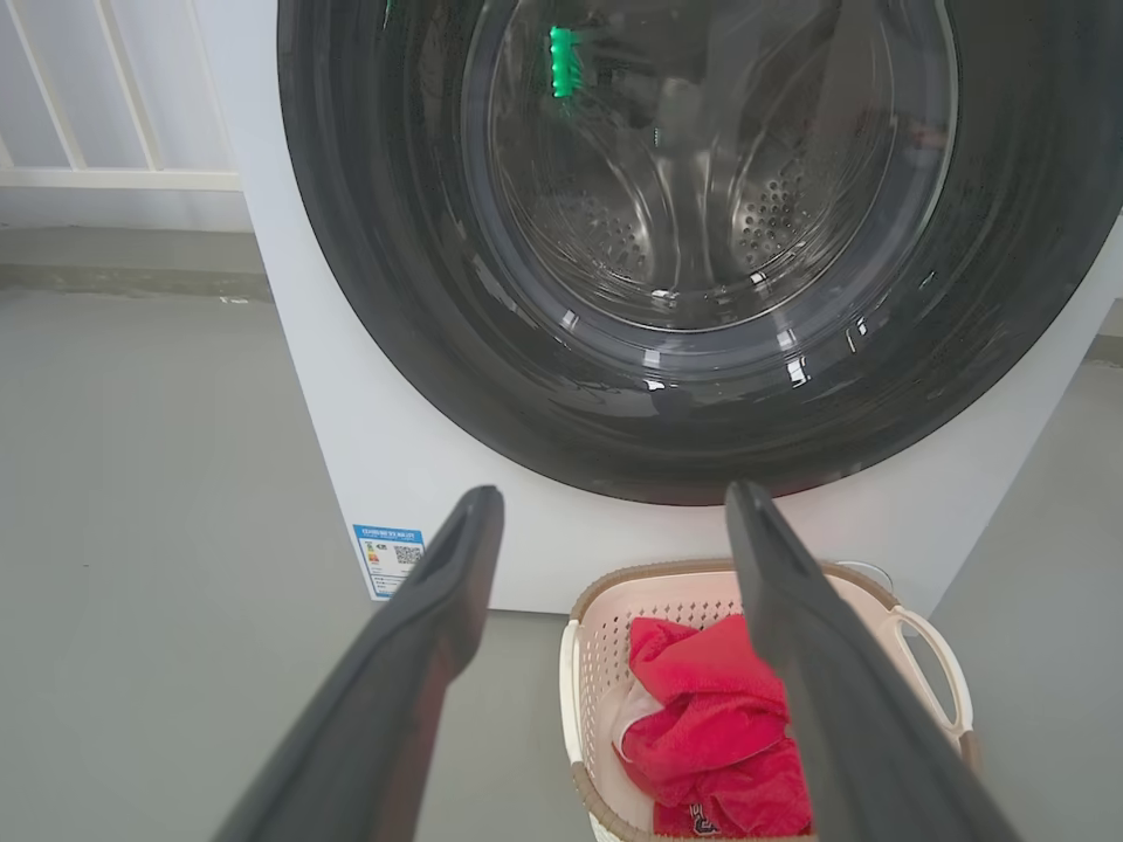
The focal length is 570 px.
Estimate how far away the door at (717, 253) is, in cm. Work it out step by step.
Physical size: about 45.1 cm
Opposite edges: (323, 253), (1097, 253)
Size in pixels = 1097 - 323 = 774 px
Distance = focal length * physical size / size in pixels = 570 * 45.1 / 774 = 33.2 cm
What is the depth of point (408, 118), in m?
0.32
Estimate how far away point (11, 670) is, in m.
0.52
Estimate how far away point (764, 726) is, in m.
0.42
